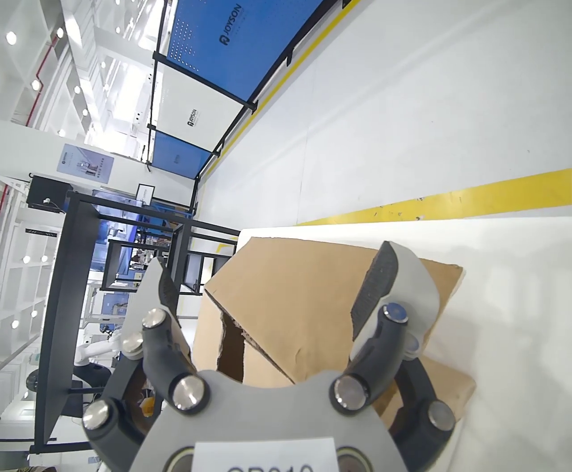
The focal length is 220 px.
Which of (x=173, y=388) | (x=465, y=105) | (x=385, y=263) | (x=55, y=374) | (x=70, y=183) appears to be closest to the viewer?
(x=173, y=388)

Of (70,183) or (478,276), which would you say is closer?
(478,276)

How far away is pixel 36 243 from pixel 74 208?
4918 millimetres

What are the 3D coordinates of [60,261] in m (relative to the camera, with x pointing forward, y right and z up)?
(0.567, -0.594, -0.080)

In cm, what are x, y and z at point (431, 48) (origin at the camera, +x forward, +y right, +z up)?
(90.3, 69.8, 84.2)

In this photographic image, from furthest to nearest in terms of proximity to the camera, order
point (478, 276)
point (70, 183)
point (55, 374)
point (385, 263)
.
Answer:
1. point (70, 183)
2. point (55, 374)
3. point (478, 276)
4. point (385, 263)

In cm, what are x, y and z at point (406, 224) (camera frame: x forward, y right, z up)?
(24.8, 14.8, 0.9)

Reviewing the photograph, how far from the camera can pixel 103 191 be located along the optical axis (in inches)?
103.45

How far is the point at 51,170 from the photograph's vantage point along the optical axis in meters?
2.36

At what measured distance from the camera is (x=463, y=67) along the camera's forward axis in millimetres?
768

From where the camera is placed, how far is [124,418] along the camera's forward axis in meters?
0.06

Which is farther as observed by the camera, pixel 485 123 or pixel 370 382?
pixel 485 123

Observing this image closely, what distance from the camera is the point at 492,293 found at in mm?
171

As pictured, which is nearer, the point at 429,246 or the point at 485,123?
the point at 429,246

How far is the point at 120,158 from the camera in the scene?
266.1cm

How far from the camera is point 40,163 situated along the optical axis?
7.599 feet

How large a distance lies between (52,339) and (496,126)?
1.48 m

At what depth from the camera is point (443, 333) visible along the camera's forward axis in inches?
7.75

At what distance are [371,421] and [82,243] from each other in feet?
2.96

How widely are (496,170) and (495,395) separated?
77.4 centimetres

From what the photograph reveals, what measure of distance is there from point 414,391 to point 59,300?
0.83 m

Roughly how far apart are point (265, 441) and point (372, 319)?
1.94 inches

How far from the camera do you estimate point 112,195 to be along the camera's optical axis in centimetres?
264.9
